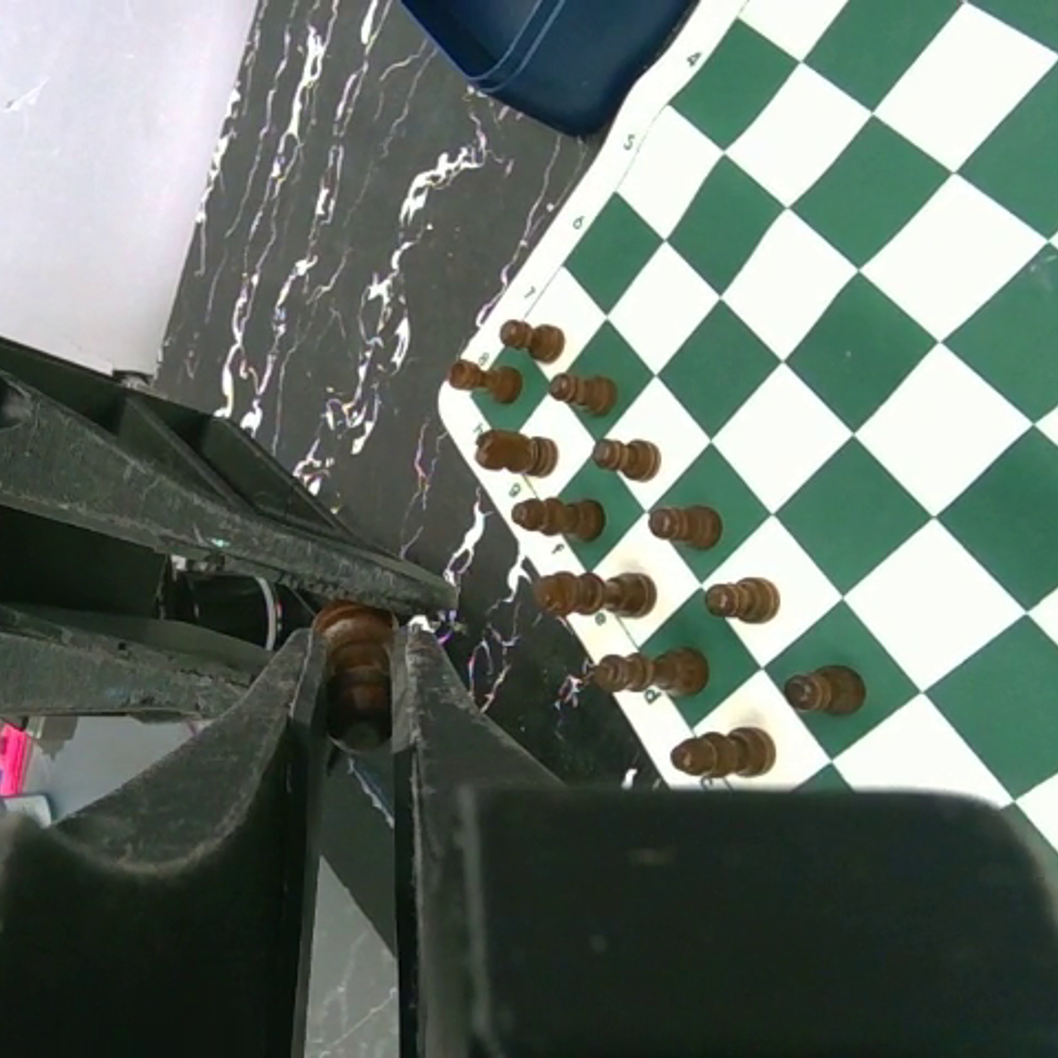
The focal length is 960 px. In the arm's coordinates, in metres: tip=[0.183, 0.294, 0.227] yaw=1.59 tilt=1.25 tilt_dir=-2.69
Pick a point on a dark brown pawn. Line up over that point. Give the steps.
Dark brown pawn: at (821, 693)
Going straight down, the gripper lands at: (945, 666)
Offset right in the picture ~ -0.027 m
Offset up in the picture ~ -0.006 m
Picture right, in the arm's axes = (cos(yaw), sin(yaw)) = (cos(1.59), sin(1.59)) = (-0.019, 1.000)
Picture up, in the arm's axes = (-sin(yaw), cos(yaw)) = (-1.000, -0.019)
Move = offset right * picture right + offset up * picture up = -0.027 * (-0.019, 1.000) + (-0.006) * (-1.000, -0.019) = (0.007, -0.027) m
New position = tip + move = (0.183, 0.294) + (0.007, -0.027) = (0.190, 0.267) m
Distance to move = sqrt(0.007**2 + (-0.027)**2) = 0.028 m
Lined up already (within 0.02 m)? 0.028 >= 0.02, so no
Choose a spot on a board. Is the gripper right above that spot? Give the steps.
Board: at (937, 258)
Going straight down, the gripper lands at: (945, 666)
Offset right in the picture ~ 0.011 m
Offset up in the picture ~ 0.122 m
Picture right, in the arm's axes = (cos(yaw), sin(yaw)) = (cos(1.59), sin(1.59)) = (-0.019, 1.000)
Picture up, in the arm's axes = (-sin(yaw), cos(yaw)) = (-1.000, -0.019)
Move = offset right * picture right + offset up * picture up = 0.011 * (-0.019, 1.000) + 0.122 * (-1.000, -0.019) = (-0.122, 0.009) m
New position = tip + move = (0.183, 0.294) + (-0.122, 0.009) = (0.061, 0.303) m
Distance to move = sqrt((-0.122)**2 + 0.009**2) = 0.122 m
Lined up (within 0.02 m)? 0.122 >= 0.02, so no
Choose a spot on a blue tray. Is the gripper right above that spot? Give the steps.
Blue tray: at (556, 56)
Going straight down, the gripper lands at: (945, 666)
Offset right in the picture ~ -0.098 m
Offset up in the picture ~ 0.232 m
Picture right, in the arm's axes = (cos(yaw), sin(yaw)) = (cos(1.59), sin(1.59)) = (-0.019, 1.000)
Picture up, in the arm's axes = (-sin(yaw), cos(yaw)) = (-1.000, -0.019)
Move = offset right * picture right + offset up * picture up = -0.098 * (-0.019, 1.000) + 0.232 * (-1.000, -0.019) = (-0.230, -0.102) m
New position = tip + move = (0.183, 0.294) + (-0.230, -0.102) = (-0.047, 0.192) m
Distance to move = sqrt((-0.230)**2 + (-0.102)**2) = 0.252 m
Lined up (within 0.02 m)? 0.252 >= 0.02, so no
